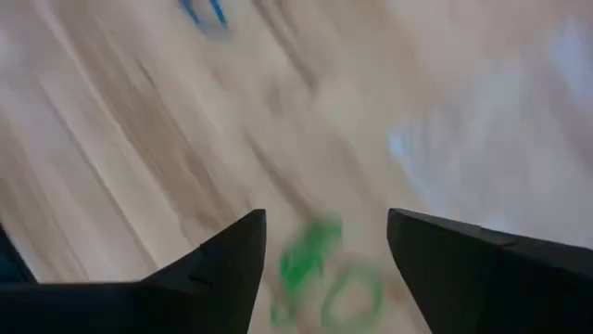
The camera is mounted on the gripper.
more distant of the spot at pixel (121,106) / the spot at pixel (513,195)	The spot at pixel (121,106)
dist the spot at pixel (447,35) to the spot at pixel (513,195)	13.5 centimetres
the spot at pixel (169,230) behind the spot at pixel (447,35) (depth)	5.9 centimetres
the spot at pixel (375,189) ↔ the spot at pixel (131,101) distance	24.3 centimetres
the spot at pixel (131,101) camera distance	28.7 centimetres
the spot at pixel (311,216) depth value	26.6 centimetres
